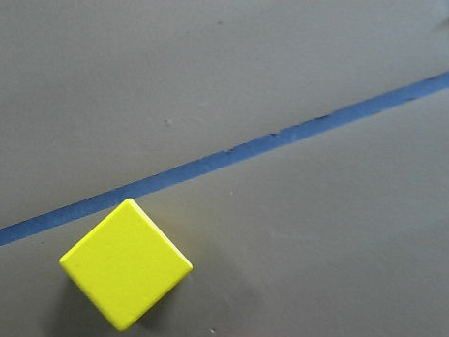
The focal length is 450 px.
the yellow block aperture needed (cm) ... 4.9
